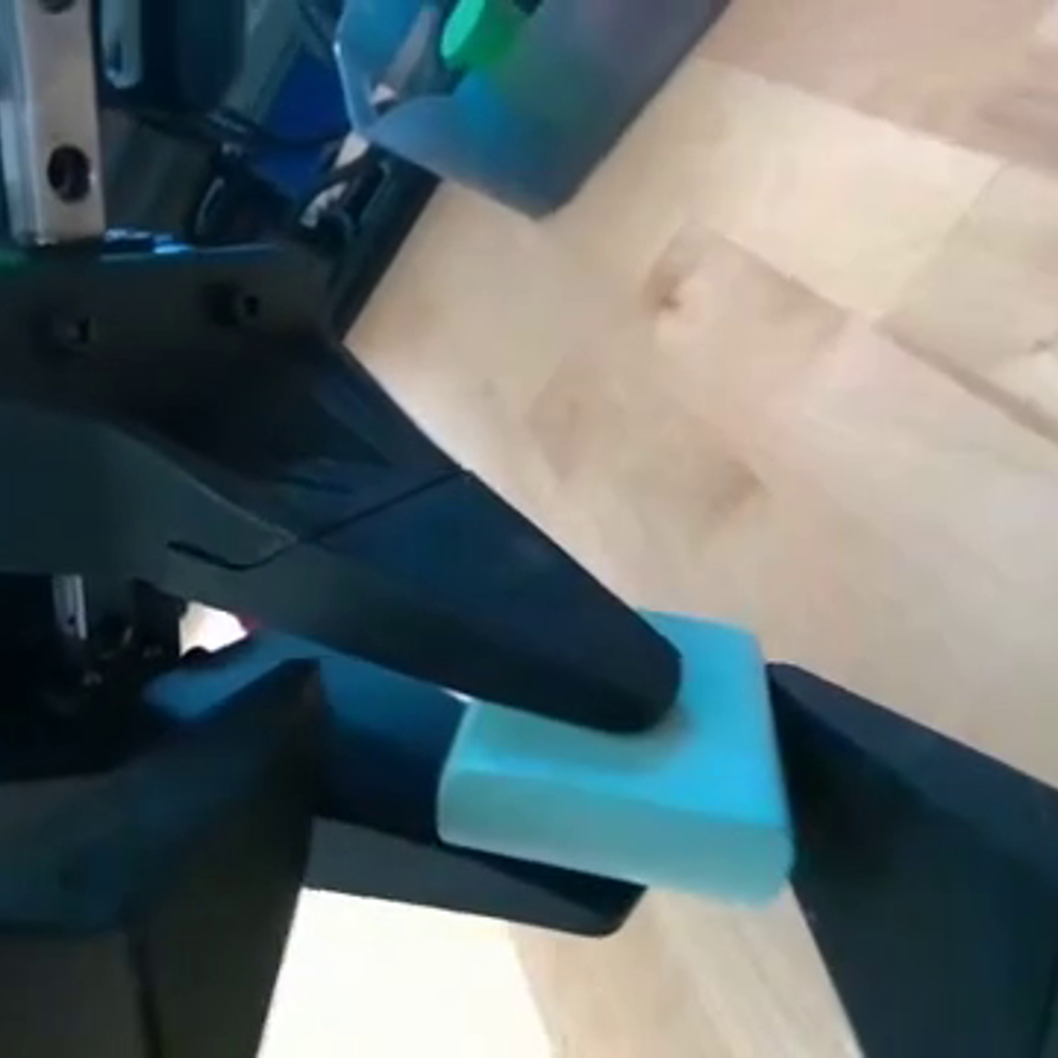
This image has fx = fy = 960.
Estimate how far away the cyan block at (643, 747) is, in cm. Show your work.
True size ≈ 2.9 cm
Opposite edges: (464, 717), (780, 771)
Apparent size = √((780 - 464)² + (771 - 717)²) = 321 px
Depth = focal length × true size / apparent size = 960 × 2.9 / 321 = 8.7 cm
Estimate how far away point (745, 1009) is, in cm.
20.8
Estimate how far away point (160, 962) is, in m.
0.061
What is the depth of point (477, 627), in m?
0.088
